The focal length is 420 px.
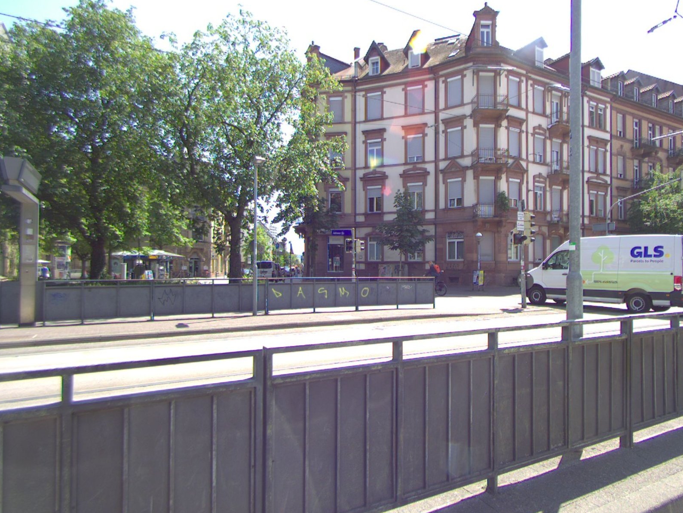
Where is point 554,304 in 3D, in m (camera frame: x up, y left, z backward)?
(-1.67, -7.69, -14.86)

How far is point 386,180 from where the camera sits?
109 ft

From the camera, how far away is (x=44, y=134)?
19.3 meters

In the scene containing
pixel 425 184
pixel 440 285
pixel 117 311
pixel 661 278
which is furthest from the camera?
pixel 425 184

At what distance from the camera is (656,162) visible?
1570 inches

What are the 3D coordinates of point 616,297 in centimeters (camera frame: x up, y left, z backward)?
(-133, -939, -1392)

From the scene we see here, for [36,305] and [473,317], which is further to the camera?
[473,317]

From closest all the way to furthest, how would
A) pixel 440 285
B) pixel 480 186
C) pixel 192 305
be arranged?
pixel 192 305
pixel 440 285
pixel 480 186

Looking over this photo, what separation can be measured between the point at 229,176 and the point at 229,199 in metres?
5.61

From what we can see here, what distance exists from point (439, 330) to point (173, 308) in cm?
656

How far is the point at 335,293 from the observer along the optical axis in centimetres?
1282

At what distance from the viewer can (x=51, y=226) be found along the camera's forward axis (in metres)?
19.0

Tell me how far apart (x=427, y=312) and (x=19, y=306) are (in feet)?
31.9

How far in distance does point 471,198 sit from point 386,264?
793 centimetres

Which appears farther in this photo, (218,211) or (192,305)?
(218,211)

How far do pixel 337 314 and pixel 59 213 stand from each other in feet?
49.2

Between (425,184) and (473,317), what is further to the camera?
(425,184)

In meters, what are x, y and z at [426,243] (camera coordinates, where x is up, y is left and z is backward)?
(0.92, -6.50, -31.85)

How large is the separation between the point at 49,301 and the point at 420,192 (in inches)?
1038

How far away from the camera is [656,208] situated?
31.2 m

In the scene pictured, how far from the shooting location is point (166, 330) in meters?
8.96

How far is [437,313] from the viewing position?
1211cm

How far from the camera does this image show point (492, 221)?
29723mm
